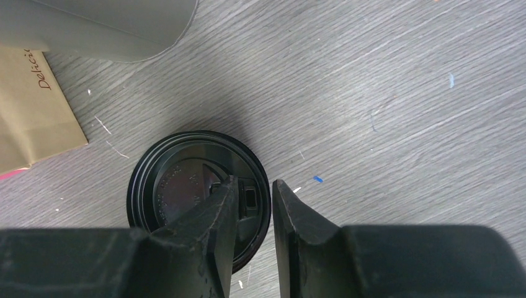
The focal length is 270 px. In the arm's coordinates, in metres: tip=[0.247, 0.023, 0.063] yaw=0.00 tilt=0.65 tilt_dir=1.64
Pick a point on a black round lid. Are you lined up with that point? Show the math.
Black round lid: at (187, 164)
Going straight down, the gripper lands at: (256, 175)
Offset right in the image ~ -0.044 m
Offset up in the image ~ 0.006 m
Image right, in the arm's axes = (cos(yaw), sin(yaw)) = (cos(0.00), sin(0.00)) = (1.000, 0.000)
Image up, in the arm's axes = (-sin(yaw), cos(yaw)) = (0.000, 1.000)
Move = offset right * image right + offset up * image up = -0.044 * (1.000, 0.000) + 0.006 * (0.000, 1.000) = (-0.044, 0.006) m
Goal = tip + move = (0.247, 0.023) + (-0.044, 0.006) = (0.203, 0.029) m
Distance to move = sqrt((-0.044)**2 + 0.006**2) = 0.044 m
Lined up (within 0.02 m)? 0.044 >= 0.02, so no
